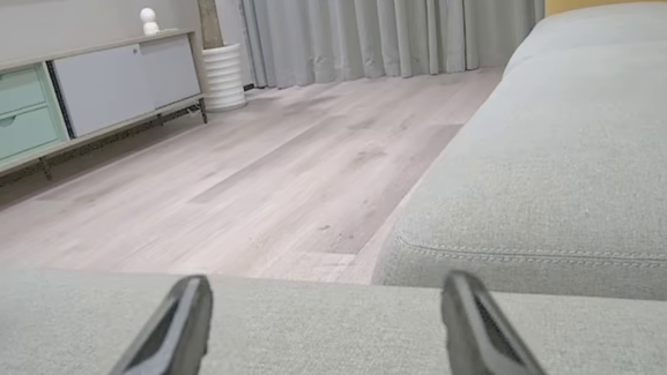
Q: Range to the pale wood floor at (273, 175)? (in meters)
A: 1.975 m
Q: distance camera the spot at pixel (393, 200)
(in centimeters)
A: 159.2 cm
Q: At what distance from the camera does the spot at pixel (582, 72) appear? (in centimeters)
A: 104.0 cm
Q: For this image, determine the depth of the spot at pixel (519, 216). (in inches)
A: 20.9 in
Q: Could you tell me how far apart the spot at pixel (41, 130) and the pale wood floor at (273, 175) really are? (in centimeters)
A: 96.0 cm
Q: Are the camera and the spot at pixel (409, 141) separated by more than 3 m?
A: No
